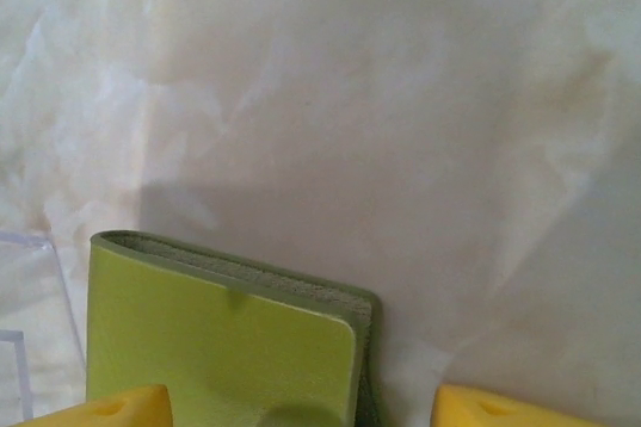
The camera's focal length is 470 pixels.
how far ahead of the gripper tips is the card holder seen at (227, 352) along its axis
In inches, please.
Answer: 0.3 inches.
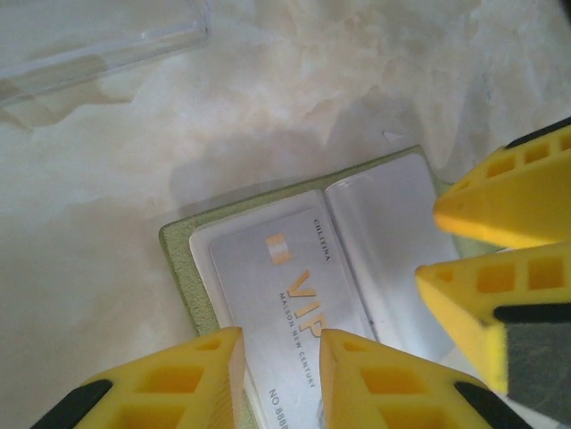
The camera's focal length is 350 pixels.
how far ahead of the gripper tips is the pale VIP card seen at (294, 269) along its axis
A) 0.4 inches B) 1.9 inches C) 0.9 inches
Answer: B
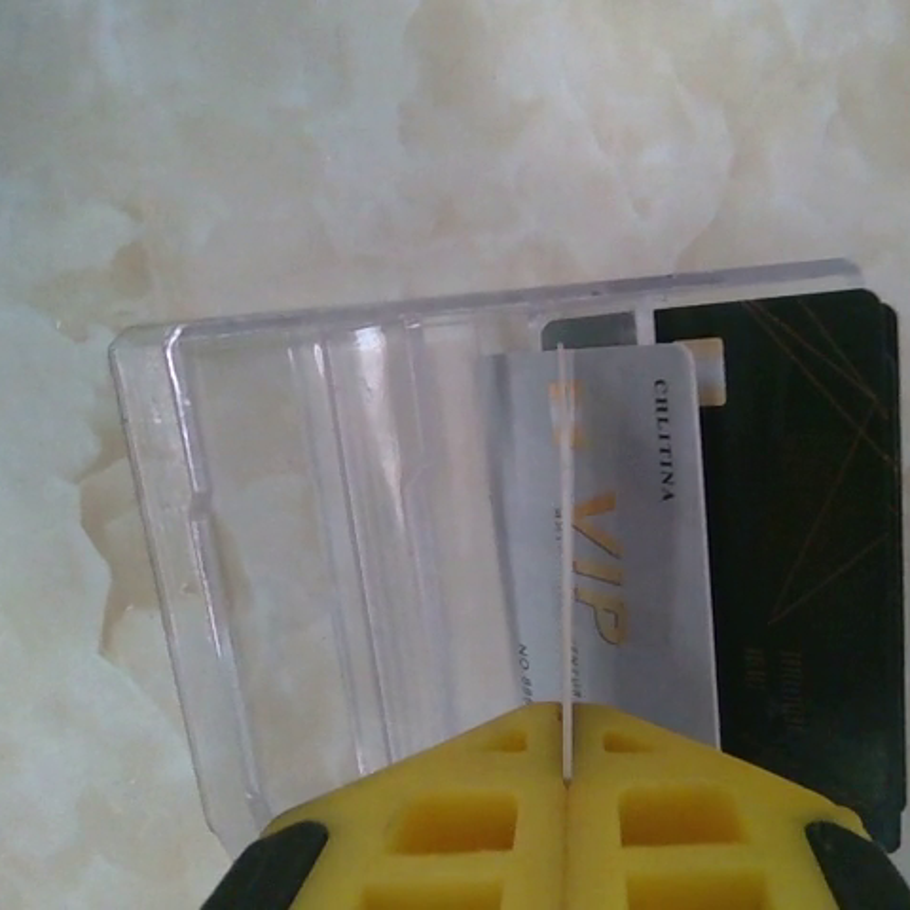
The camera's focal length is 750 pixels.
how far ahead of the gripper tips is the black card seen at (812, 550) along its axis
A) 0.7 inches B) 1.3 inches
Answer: B
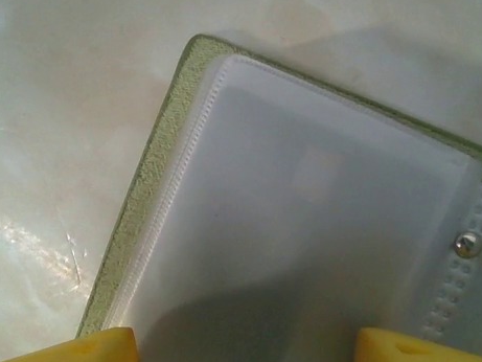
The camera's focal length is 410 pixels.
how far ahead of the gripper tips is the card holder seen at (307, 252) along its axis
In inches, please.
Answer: 0.5 inches.
